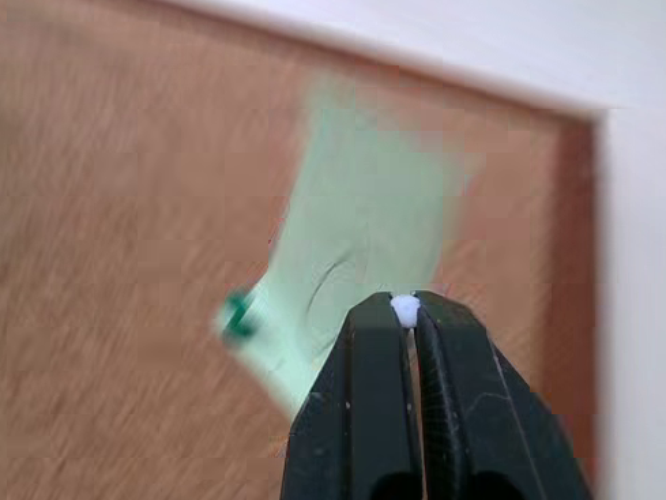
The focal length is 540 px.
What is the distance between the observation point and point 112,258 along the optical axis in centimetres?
14.8

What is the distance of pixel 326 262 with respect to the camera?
154 millimetres

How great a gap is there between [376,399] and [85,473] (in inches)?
3.01

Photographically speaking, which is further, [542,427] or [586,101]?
[586,101]

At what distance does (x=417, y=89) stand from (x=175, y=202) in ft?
0.378

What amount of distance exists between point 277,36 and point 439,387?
20.6 cm

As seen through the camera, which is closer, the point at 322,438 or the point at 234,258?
the point at 322,438

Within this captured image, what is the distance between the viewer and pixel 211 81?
8.30 inches

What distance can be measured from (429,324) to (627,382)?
0.329ft

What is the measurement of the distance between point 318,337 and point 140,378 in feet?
0.141

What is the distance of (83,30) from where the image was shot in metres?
0.225

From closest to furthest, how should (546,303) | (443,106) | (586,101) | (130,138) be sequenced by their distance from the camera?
(546,303) → (130,138) → (443,106) → (586,101)

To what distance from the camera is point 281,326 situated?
5.46 inches

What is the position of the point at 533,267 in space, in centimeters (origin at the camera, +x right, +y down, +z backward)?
(6.1, 0.5, -16.1)

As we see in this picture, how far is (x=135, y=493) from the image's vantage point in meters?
0.108

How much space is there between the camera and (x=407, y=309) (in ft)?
0.297

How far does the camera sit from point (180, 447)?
0.115m

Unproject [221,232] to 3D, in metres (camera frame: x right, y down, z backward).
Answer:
(-0.033, -0.005, -0.158)

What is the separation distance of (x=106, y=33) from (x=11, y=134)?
73 mm

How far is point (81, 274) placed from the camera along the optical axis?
5.62 inches

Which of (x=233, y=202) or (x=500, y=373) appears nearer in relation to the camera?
(x=500, y=373)

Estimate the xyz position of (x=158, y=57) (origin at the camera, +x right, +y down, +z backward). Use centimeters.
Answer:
(-7.0, -7.8, -21.7)

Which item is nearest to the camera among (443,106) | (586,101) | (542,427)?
(542,427)
